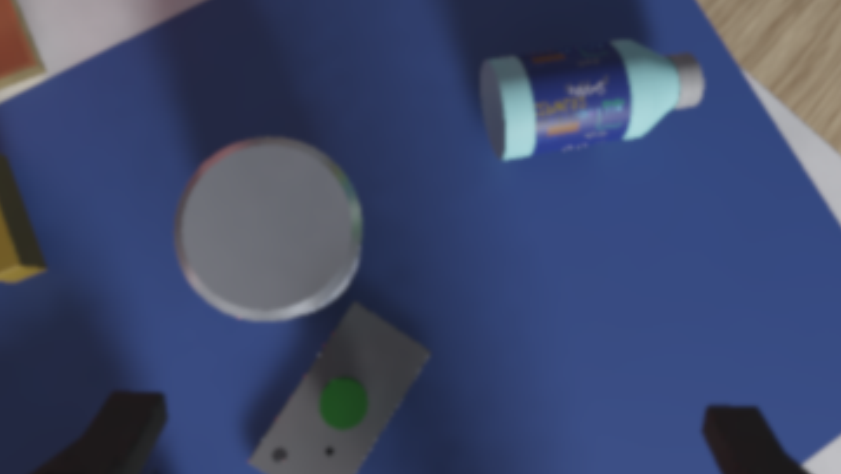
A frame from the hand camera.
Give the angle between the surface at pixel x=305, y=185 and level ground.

0 deg

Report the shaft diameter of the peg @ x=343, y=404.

2.5 cm

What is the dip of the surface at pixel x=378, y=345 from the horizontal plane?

0 deg

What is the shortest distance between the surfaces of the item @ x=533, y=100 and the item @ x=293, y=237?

8.3 cm

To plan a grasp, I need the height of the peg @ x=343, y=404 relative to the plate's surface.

1.3 cm

